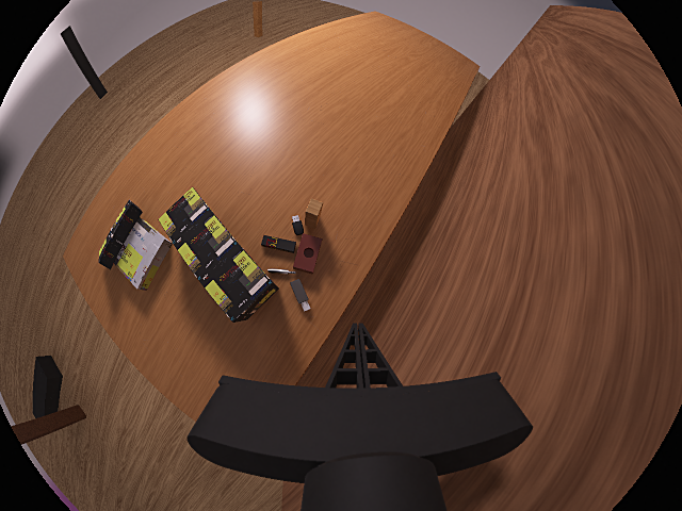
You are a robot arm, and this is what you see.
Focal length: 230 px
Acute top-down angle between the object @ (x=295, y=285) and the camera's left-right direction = 65°
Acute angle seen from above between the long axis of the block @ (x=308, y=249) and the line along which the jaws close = 77°
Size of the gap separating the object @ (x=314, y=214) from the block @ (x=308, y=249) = 2.1 centimetres
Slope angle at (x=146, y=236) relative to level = 0°
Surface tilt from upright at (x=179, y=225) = 90°
